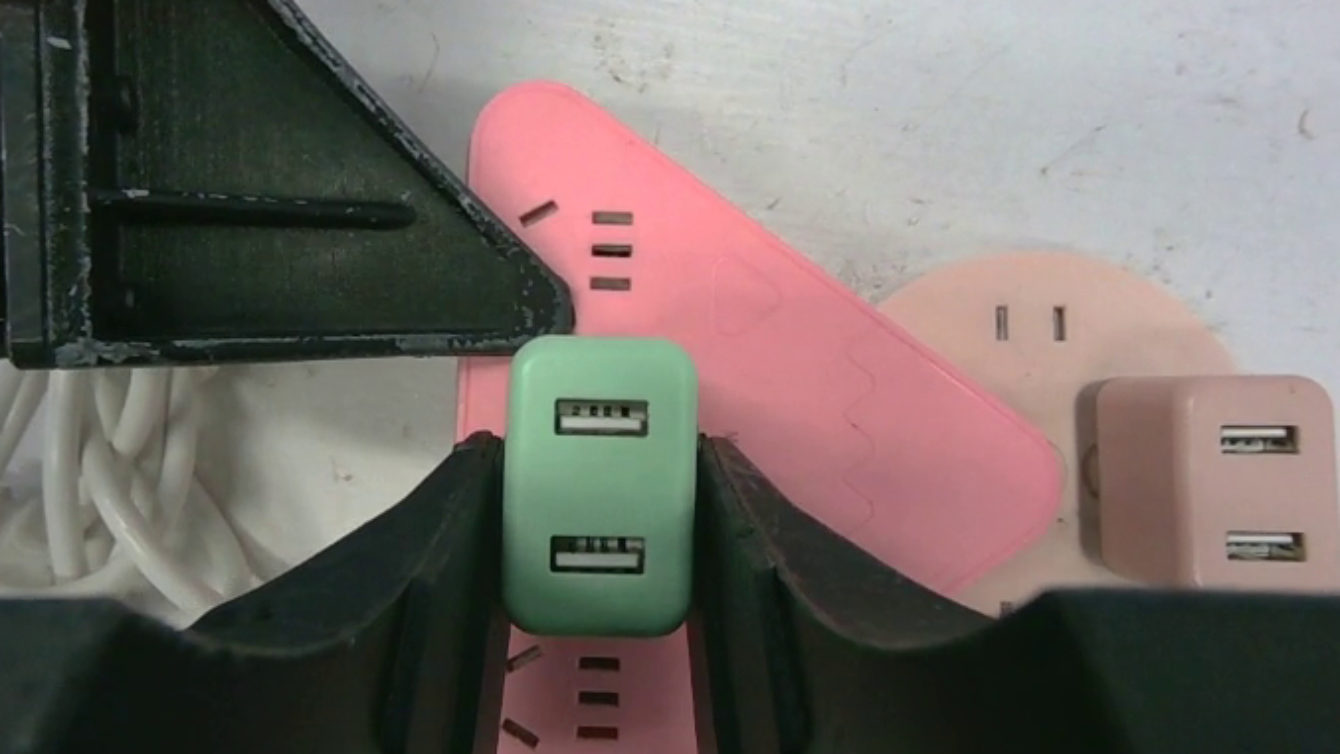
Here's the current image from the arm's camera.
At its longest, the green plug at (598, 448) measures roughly 3.9 cm.
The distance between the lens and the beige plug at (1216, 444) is 15.0 cm.
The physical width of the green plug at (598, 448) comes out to 2.5 cm.
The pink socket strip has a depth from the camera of 16.1 cm.
